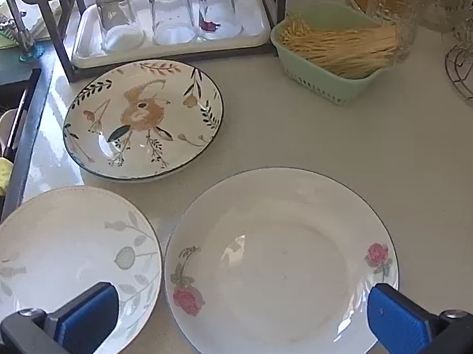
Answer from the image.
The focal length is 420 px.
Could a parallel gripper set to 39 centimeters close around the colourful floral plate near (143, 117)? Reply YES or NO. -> YES
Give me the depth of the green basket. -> 48 centimeters
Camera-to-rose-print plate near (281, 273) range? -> 39 centimeters
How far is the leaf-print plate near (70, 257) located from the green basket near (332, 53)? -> 37 centimeters
